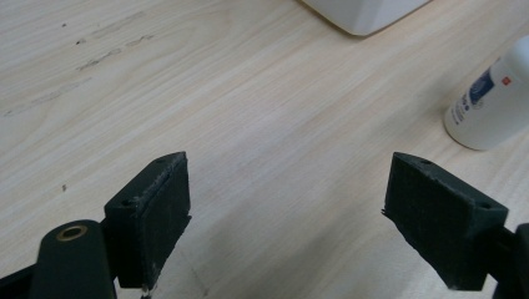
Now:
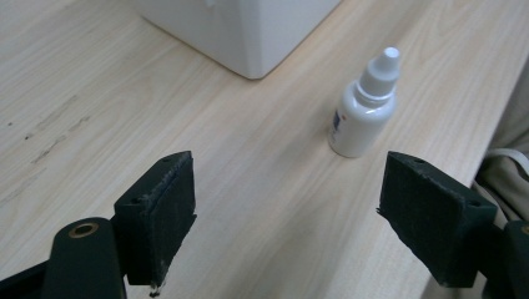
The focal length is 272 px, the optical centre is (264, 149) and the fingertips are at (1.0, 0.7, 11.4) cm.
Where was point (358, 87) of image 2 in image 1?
out of view
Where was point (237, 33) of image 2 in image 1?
out of view
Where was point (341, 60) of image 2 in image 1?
[464, 38]
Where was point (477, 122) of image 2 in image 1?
out of view
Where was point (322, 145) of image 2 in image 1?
[435, 126]
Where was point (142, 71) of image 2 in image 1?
[223, 3]
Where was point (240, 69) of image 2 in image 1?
[342, 20]
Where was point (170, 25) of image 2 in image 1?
out of view
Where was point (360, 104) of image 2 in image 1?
out of view
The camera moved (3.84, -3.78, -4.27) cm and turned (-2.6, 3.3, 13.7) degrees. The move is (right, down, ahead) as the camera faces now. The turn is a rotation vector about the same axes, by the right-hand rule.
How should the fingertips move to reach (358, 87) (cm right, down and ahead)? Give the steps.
Same point in image 1: out of view, so can't triangulate
Depth ≈ 14.2 cm
Right of the camera = (x − centre x) × depth / focal length = (358 − 264) × 14.2 / 272 = 4.9 cm
Down from the camera = (y − centre y) × depth / focal length = (87 − 149) × 14.2 / 272 = -3.2 cm
From the fingertips = (right, down, depth) − fingertips = (4.9, -3.2, 14.2) − (1.0, 0.7, 11.4) = (3.9, -3.9, 2.8) cm
Between the fingers? no
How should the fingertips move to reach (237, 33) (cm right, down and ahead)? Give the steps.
Same point in image 1: out of view, so can't triangulate
Depth ≈ 17.8 cm
Right of the camera = (x − centre x) × depth / focal length = (237 − 264) × 17.8 / 272 = -1.8 cm
Down from the camera = (y − centre y) × depth / focal length = (33 − 149) × 17.8 / 272 = -7.6 cm
From the fingertips = (right, down, depth) − fingertips = (-1.8, -7.6, 17.8) − (1.0, 0.7, 11.4) = (-2.8, -8.3, 6.4) cm
Between the fingers? no
